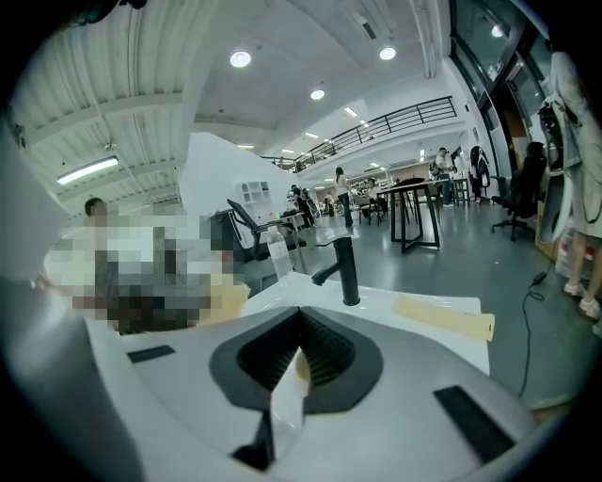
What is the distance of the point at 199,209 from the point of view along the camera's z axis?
270.0 cm

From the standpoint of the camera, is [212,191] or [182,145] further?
[212,191]

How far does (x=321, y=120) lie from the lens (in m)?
5.806

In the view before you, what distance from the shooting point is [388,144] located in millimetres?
4209

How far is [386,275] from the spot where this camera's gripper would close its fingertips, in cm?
138.7

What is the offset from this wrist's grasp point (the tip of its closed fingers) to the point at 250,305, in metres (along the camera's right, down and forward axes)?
(-0.166, 0.179, 0.335)

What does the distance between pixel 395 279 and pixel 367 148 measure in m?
5.662

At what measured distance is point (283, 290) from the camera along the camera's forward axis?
48.8 cm

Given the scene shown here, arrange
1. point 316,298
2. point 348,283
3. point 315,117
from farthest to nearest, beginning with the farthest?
point 315,117
point 316,298
point 348,283

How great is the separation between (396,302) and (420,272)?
116.2 cm

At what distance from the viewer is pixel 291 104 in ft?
15.491

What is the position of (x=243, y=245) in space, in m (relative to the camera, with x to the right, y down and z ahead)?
(-1.166, 0.160, 2.722)

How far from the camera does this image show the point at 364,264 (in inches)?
60.20

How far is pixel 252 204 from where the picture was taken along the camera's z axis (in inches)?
158.83

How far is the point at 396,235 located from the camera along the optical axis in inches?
81.60

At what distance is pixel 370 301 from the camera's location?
31.6 cm

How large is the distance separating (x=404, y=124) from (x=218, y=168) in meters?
6.425

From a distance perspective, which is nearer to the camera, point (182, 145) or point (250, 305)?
point (250, 305)

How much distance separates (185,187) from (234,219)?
1297mm

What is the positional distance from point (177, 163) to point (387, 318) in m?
3.791

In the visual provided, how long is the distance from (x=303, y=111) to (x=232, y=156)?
13.992 ft

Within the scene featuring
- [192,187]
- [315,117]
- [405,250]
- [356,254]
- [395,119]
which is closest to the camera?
[405,250]

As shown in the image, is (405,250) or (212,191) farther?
(212,191)

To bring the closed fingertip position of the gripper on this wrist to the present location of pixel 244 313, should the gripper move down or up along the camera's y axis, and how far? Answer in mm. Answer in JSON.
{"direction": "down", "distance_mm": 191}

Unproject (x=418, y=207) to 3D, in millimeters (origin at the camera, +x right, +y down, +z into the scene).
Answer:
(1565, -398, 1569)

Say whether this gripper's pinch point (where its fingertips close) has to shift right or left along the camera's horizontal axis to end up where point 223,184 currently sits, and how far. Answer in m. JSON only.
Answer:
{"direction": "left", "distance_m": 2.015}

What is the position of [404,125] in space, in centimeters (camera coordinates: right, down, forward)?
(381.1, -410.9, 370.7)
